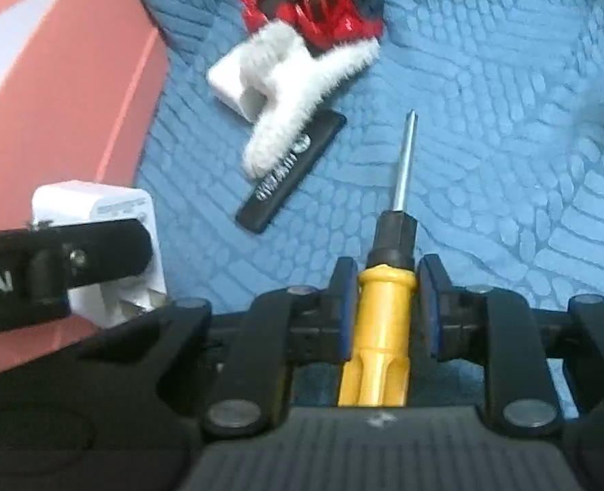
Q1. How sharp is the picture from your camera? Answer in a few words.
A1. Somewhat soft and grainy

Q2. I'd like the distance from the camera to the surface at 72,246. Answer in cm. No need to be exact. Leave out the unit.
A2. 14

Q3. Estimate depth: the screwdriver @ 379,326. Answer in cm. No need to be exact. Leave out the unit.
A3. 13

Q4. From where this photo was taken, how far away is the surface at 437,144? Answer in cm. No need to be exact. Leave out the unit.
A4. 26

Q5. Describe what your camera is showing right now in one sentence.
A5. My black gripper's fingers are on either side of a yellow-handled screwdriver over a blue textured cloth, with a white plug-like block, a fuzzy white item, a flat black object, something shiny and red, and a pink surface also in view.

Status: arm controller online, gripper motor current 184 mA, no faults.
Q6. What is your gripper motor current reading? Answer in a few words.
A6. 184 mA

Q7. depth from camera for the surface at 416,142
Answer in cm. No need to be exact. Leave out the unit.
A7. 27

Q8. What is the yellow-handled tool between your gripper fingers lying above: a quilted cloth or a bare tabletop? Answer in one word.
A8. Cloth

